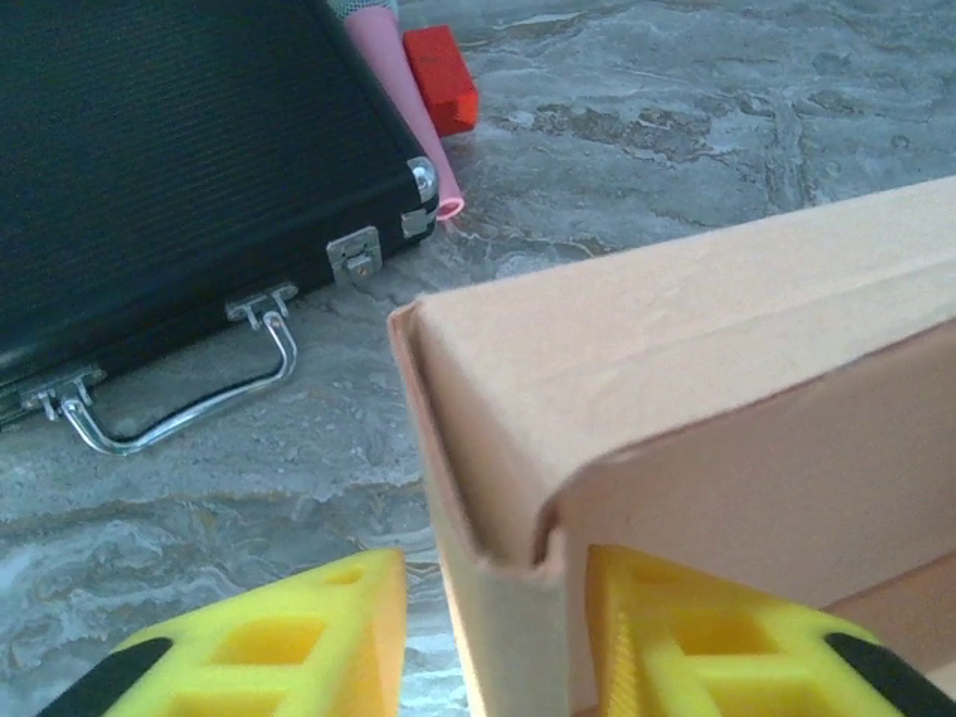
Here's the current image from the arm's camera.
[INFO] Up/down to aim the jaws at the pink microphone near (369, 21) (camera frame): Up.
[INFO] fingertip-to-red block near (445, 85) distance: 32.3 cm.
[INFO] the pink microphone near (369, 21) left-right relation to gripper: Left.
[INFO] sideways and up-down gripper shift to the black case near (211, 163): Left by 13.1 cm and up by 3.7 cm.
